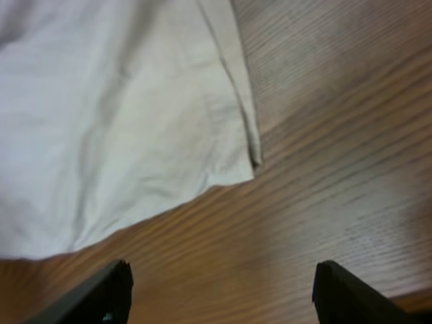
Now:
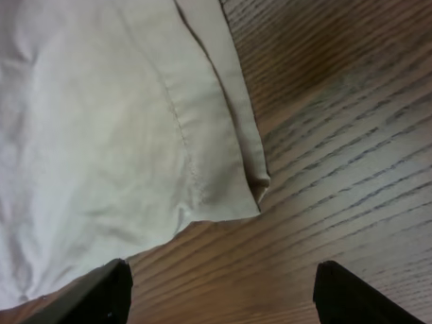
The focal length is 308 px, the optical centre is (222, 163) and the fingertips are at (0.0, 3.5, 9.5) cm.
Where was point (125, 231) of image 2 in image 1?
[164, 190]
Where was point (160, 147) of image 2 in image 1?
[198, 135]
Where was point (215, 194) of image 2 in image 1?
[229, 164]
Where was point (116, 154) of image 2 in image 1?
[169, 138]
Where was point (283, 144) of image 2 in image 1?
[271, 142]
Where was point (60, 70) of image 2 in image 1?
[147, 85]
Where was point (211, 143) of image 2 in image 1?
[230, 133]
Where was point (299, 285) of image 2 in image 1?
[275, 245]
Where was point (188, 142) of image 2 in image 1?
[216, 131]
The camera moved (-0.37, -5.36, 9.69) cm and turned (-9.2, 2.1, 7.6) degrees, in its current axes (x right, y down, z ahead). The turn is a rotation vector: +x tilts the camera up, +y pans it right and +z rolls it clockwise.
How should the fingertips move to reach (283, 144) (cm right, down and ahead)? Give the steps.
Same point in image 1: (271, 142)
Lens distortion: small
Without the rotation = (271, 142) rotated by (9.2, -2.1, -7.6) degrees = (254, 86)
Shift in y = 86 − 144 = -58 px
Pixels from centre = 86 − 163 = -77 px
Depth = (focal length × move down − pixels from centre × move ahead) / shift = (308 × (-5.36) − (-77) × 9.69) / (-58) = (-1650.88 − (-746.13)) / (-58) = -904.75 / (-58) = 15.6 cm
Right of the camera = (x − centre x) × depth / focal length = (283 − 222) × 15.6 / 308 = 3.1 cm
Down from the camera = (y − centre y) × depth / focal length = (144 − 163) × 15.6 / 308 = -1.0 cm
Offset = (right, down, depth) − fingertips = (3.1, -1.0, 15.6) − (0.0, 3.5, 9.5) = (3.1, -4.5, 6.1) cm
Would closing now pinch that exact spot? no
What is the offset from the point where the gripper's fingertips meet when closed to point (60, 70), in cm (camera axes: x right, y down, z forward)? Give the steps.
Same point in image 1: (147, 85)
Lens distortion: small
Without the rotation = (147, 85) rotated by (9.2, -2.1, -7.6) degrees = (117, 41)
Shift in x = 117 − 60 = 57 px
Pixels from centre = 117 − 222 = -105 px
Depth = (focal length × move right − pixels from centre × move ahead) / shift = (308 × (-0.37) − (-105) × 9.69) / 57 = (-113.96 − (-1017.45)) / 57 = 903.49 / 57 = 15.9 cm
Right of the camera = (x − centre x) × depth / focal length = (60 − 222) × 15.9 / 308 = -8.4 cm
Down from the camera = (y − centre y) × depth / focal length = (70 − 163) × 15.9 / 308 = -4.8 cm
Offset = (right, down, depth) − fingertips = (-8.4, -4.8, 15.9) − (0.0, 3.5, 9.5) = (-8.4, -8.3, 6.4) cm
Would closing now pinch that exact spot? no
